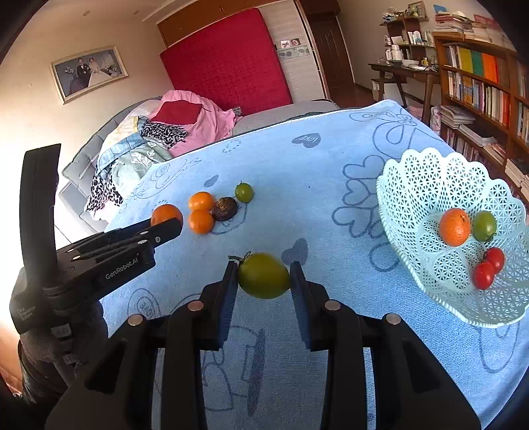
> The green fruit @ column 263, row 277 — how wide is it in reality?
0.03 m
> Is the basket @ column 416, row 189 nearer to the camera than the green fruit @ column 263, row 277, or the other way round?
the green fruit
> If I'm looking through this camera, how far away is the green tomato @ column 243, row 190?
0.31 m
